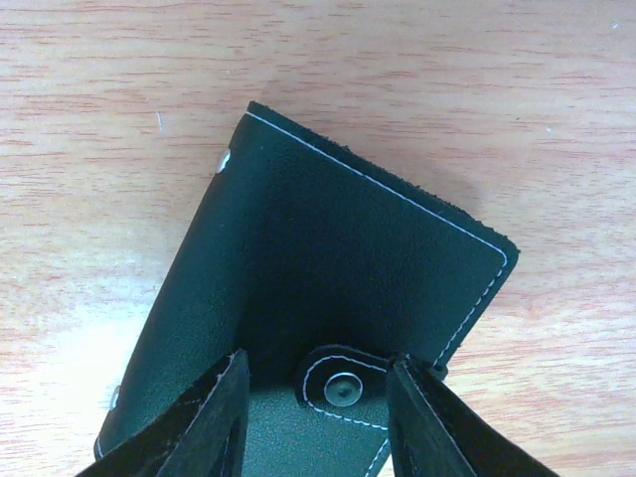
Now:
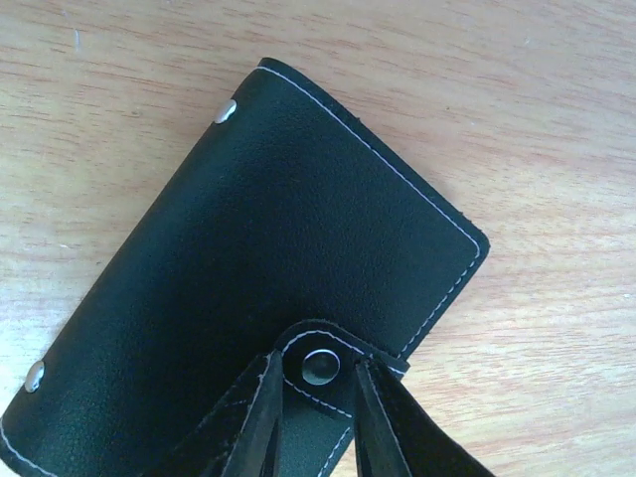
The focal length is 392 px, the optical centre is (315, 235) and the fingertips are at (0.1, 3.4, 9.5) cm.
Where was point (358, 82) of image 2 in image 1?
[415, 110]
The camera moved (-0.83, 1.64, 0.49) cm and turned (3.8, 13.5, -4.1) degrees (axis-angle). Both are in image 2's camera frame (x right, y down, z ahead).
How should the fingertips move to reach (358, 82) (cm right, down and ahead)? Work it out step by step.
Same point in image 1: (415, 110)
Lens distortion: small
Without the rotation = (415, 110) rotated by (-3.8, -13.5, 4.1) degrees = (327, 146)
Disparity in y = 146 − 82 = 64 px
Pixels from centre = 146 − 235 = -89 px
Depth = (focal length × move down − pixels from centre × move ahead) / disparity = (392 × 1.64 − (-89) × 0.49) / 64 = (642.88 − (-43.61)) / 64 = 686.49 / 64 = 10.7 cm
Right of the camera = (x − centre x) × depth / focal length = (358 − 315) × 10.7 / 392 = 1.2 cm
Down from the camera = (y − centre y) × depth / focal length = (82 − 235) × 10.7 / 392 = -4.2 cm
Offset = (right, down, depth) − fingertips = (1.2, -4.2, 10.7) − (0.1, 3.4, 9.5) = (1.1, -7.6, 1.2) cm
Between the fingers? no
